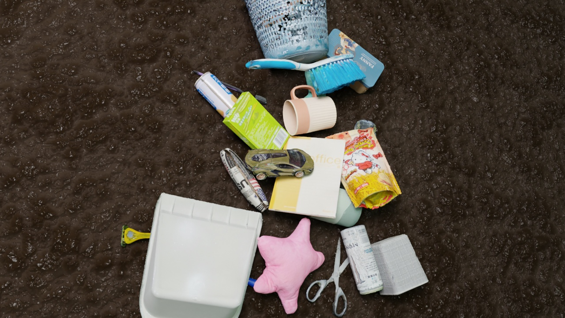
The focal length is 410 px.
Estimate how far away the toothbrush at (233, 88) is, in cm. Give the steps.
Edge pixels: (193, 70), (266, 103)
Actual span across the line of sight ~ 19.2 cm
Span in the image = sqrt((266 - 193)**2 + (103 - 70)**2) = 80 px
Depth = focal length * actual span / span in the image = 410 * 19.2 / 80 = 98.4 cm
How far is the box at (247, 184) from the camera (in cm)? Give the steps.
Edge pixels: (224, 149), (265, 210)
Actual span across the line of sight ~ 16.3 cm
Span in the image = sqrt((265 - 224)**2 + (210 - 149)**2) = 73 px
Depth = focal length * actual span / span in the image = 410 * 16.3 / 73 = 91.5 cm
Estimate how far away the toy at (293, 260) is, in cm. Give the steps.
Edge pixels: (296, 227), (296, 310)
Actual span across the line of sight ~ 17.7 cm
Span in the image = 310 - 227 = 83 px
Depth = focal length * actual span / span in the image = 410 * 17.7 / 83 = 87.4 cm
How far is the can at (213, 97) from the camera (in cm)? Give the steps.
Edge pixels: (199, 77), (231, 108)
Actual span across the line of sight ~ 10.3 cm
Span in the image = sqrt((231 - 199)**2 + (108 - 77)**2) = 45 px
Depth = focal length * actual span / span in the image = 410 * 10.3 / 45 = 93.8 cm
